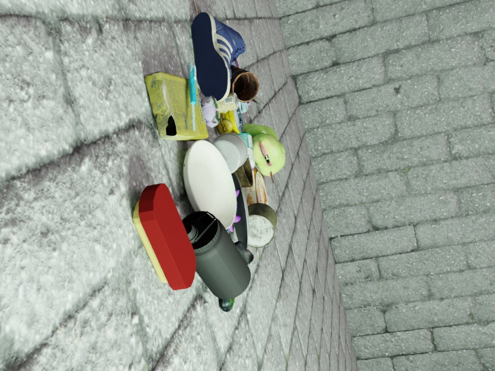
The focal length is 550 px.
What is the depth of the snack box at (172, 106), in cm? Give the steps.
Opposite edges: (166, 73), (184, 140)
True span across the line of sight ≈ 13.0 cm
Span in pixels = √((184 - 166)² + (140 - 73)²) = 69 px
Distance = focal length · true span / span in pixels = 550 · 13.0 / 69 = 103.6 cm
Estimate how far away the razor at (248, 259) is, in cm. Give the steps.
Opposite edges: (243, 244), (224, 311)
True span across the line of sight ≈ 14.4 cm
Span in pixels = √((243 - 224)² + (311 - 244)²) = 70 px
Distance = focal length · true span / span in pixels = 550 · 14.4 / 70 = 113.1 cm
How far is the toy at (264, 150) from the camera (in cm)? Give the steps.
Opposite edges: (250, 123), (271, 178)
True span across the line of sight ≈ 16.3 cm
Span in pixels = √((271 - 250)² + (178 - 123)²) = 59 px
Distance = focal length · true span / span in pixels = 550 · 16.3 / 59 = 151.9 cm
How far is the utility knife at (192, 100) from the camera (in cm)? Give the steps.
Opposite edges: (191, 63), (195, 130)
True span across the line of sight ≈ 12.6 cm
Span in pixels = √((195 - 191)² + (130 - 63)²) = 67 px
Distance = focal length · true span / span in pixels = 550 · 12.6 / 67 = 103.4 cm
